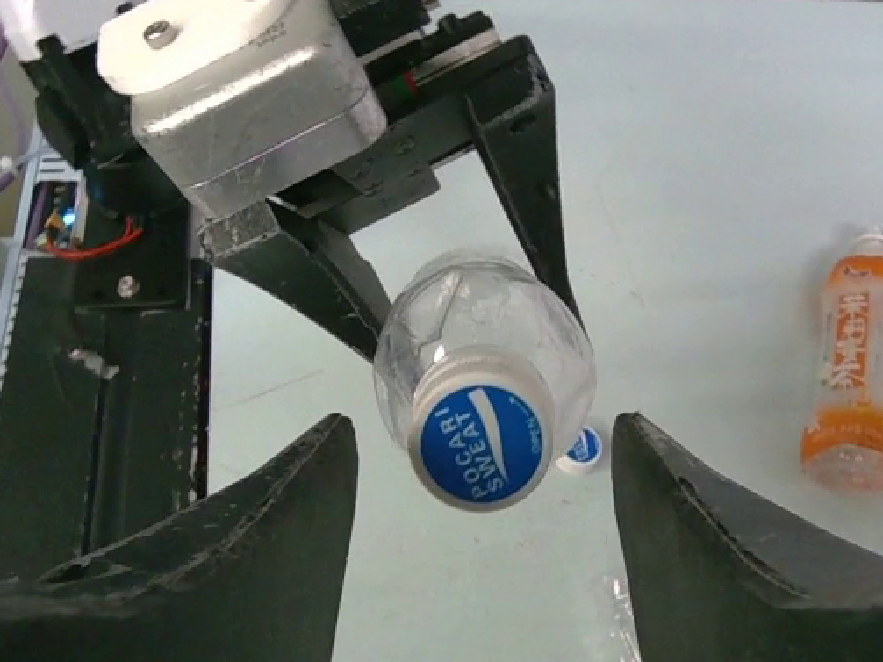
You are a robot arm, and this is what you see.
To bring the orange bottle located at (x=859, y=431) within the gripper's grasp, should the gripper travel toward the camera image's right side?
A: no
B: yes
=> B: yes
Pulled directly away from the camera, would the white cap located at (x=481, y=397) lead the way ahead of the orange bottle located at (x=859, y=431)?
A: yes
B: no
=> B: no
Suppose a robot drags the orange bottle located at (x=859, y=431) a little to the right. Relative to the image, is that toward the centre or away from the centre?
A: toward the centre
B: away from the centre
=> B: away from the centre
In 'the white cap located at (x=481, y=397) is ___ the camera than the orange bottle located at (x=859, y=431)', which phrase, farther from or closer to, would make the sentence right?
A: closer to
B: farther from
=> A: closer to
